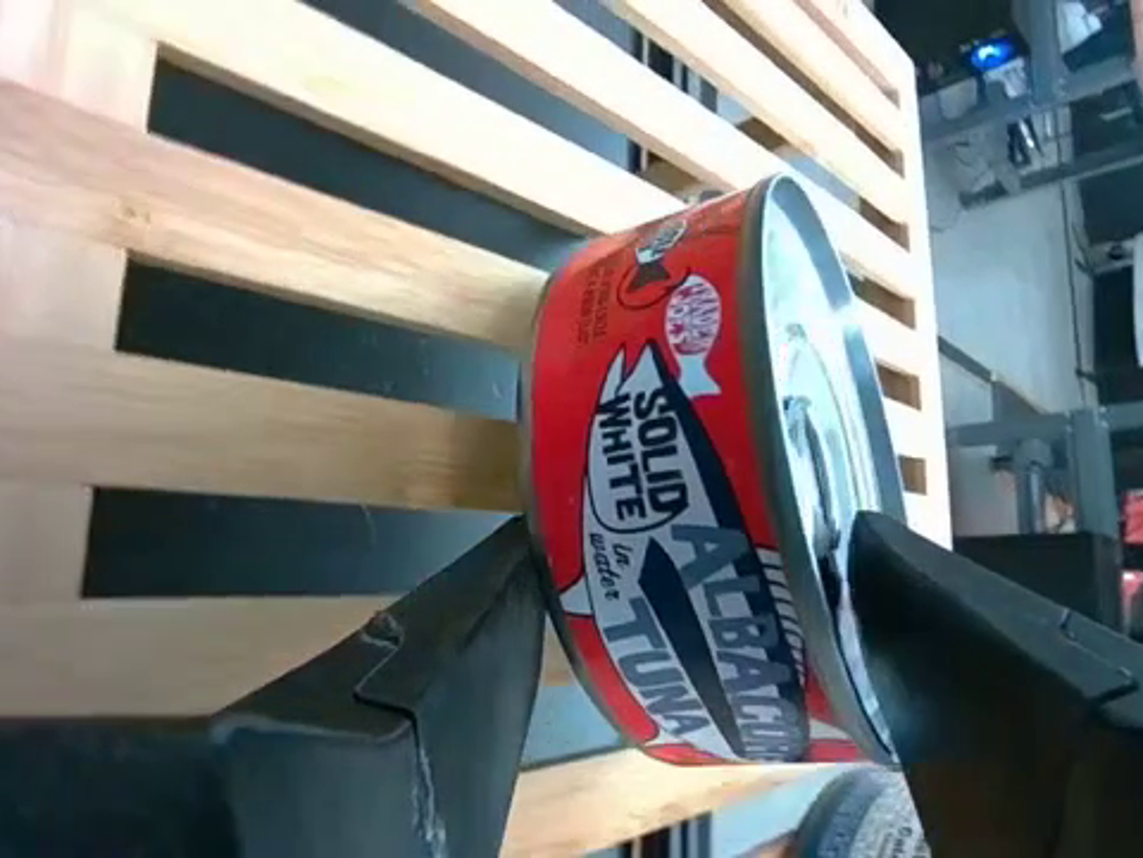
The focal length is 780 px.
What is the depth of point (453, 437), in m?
0.119
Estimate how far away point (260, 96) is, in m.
0.104
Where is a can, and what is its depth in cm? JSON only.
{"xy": [706, 432], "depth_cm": 8.9}
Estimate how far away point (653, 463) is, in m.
0.092
